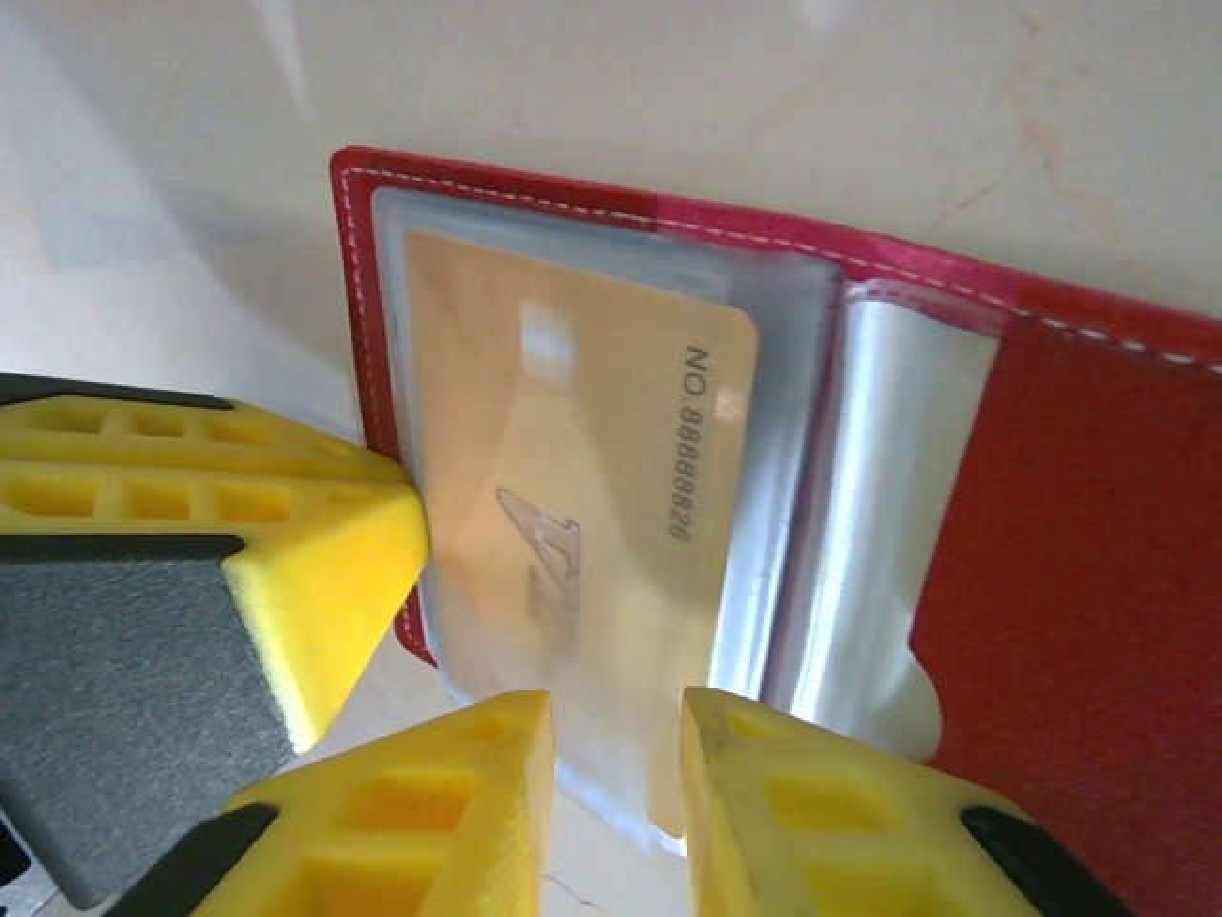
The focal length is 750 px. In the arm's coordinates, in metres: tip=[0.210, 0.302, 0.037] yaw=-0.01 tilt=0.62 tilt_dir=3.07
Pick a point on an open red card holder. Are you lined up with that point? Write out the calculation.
Open red card holder: pixel (1070, 574)
Spot straight below the gripper: (669, 673)
Offset right in the image ≈ 0.042 m
Offset up in the image ≈ 0.029 m
Image right, in the arm's axes = (cos(yaw), sin(yaw)) = (cos(-0.01), sin(-0.01)) = (1.000, -0.010)
Image up, in the arm's axes = (-sin(yaw), cos(yaw)) = (0.010, 1.000)
Move = offset right × image right + offset up × image up = 0.042 × (1.000, -0.010) + 0.029 × (0.010, 1.000) = (0.042, 0.029) m
Target = tip + move = (0.210, 0.302) + (0.042, 0.029) = (0.252, 0.331) m
Length of the move = √(0.042² + 0.029²) = 0.051 m
Lined up (within 0.02 m)? 0.051 ≥ 0.02, so no
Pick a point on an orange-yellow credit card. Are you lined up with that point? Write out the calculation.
Orange-yellow credit card: pixel (554, 497)
Spot straight below the gripper: (669, 673)
Offset right in the image ≈ -0.019 m
Offset up in the image ≈ 0.021 m
Image right, in the arm's axes = (cos(yaw), sin(yaw)) = (cos(-0.01), sin(-0.01)) = (1.000, -0.010)
Image up, in the arm's axes = (-sin(yaw), cos(yaw)) = (0.010, 1.000)
Move = offset right × image right + offset up × image up = -0.019 × (1.000, -0.010) + 0.021 × (0.010, 1.000) = (-0.019, 0.021) m
Target = tip + move = (0.210, 0.302) + (-0.019, 0.021) = (0.191, 0.323) m
Length of the move = √((-0.019)² + 0.021²) = 0.028 m
Lined up (within 0.02 m)? 0.028 ≥ 0.02, so no
